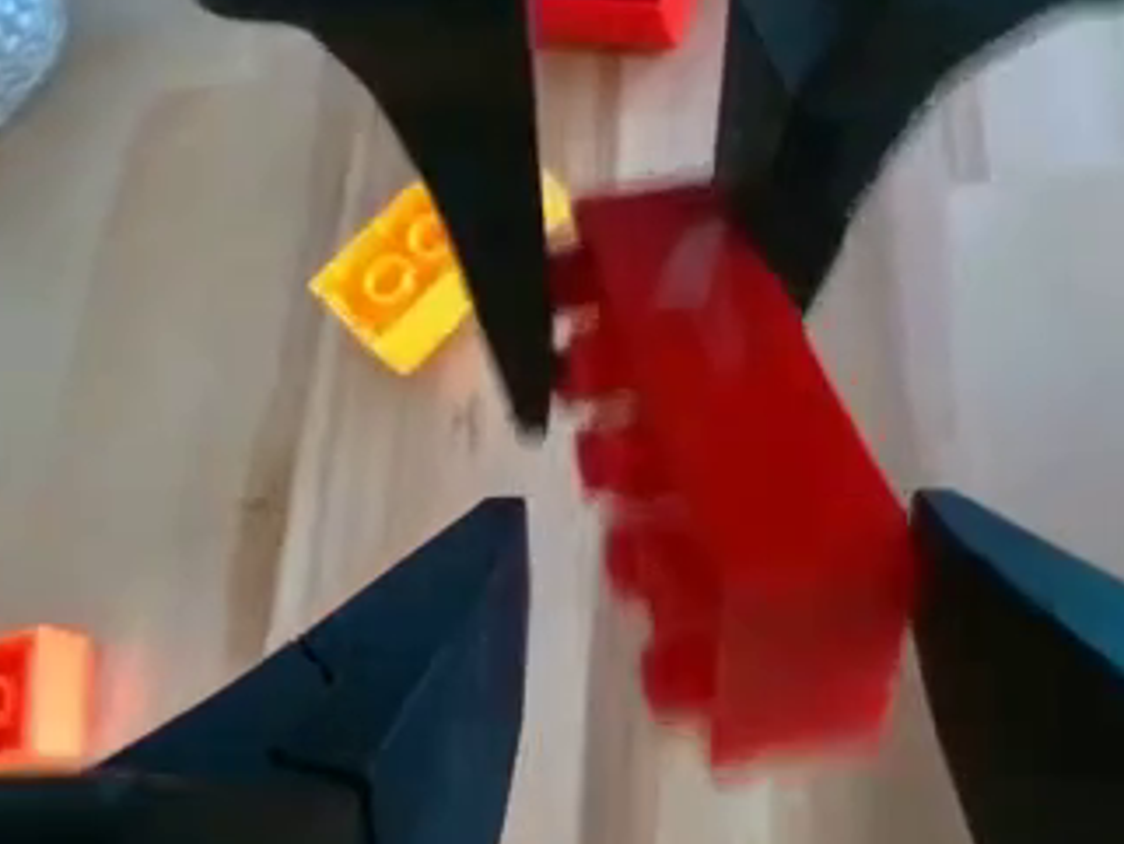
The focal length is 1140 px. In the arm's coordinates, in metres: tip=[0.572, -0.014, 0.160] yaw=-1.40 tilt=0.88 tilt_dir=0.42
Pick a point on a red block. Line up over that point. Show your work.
Red block: at (758, 523)
Where the gripper would land: (728, 541)
Error right in the picture ≈ 0.003 m
Error up in the picture ≈ 0.001 m
Picture right, in the arm's axes = (cos(yaw), sin(yaw)) = (cos(-1.40), sin(-1.40)) = (0.170, -0.985)
Picture up, in the arm's axes = (-sin(yaw), cos(yaw)) = (0.985, 0.170)
Move = error right * picture right + error up * picture up = 0.003 * (0.170, -0.985) + 0.001 * (0.985, 0.170) = (0.001, -0.003) m
Goal = tip + move = (0.572, -0.014) + (0.001, -0.003) = (0.573, -0.017) m
Length of the move = sqrt(0.001^2 + (-0.003)^2) = 0.003 m
Lined up to begin with (within 0.02 m)? 0.003 < 0.02, so yes
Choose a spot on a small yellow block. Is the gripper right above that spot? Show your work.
Small yellow block: at (393, 288)
Where the gripper would land: (728, 541)
Error right in the picture ≈ -0.111 m
Error up in the picture ≈ 0.121 m
Picture right, in the arm's axes = (cos(yaw), sin(yaw)) = (cos(-1.40), sin(-1.40)) = (0.170, -0.985)
Picture up, in the arm's axes = (-sin(yaw), cos(yaw)) = (0.985, 0.170)
Move = error right * picture right + error up * picture up = -0.111 * (0.170, -0.985) + 0.121 * (0.985, 0.170) = (0.100, 0.130) m
Goal = tip + move = (0.572, -0.014) + (0.100, 0.130) = (0.672, 0.116) m
Length of the move = sqrt(0.100^2 + 0.130^2) = 0.164 m
Lined up (within 0.02 m)? 0.164 >= 0.02, so no
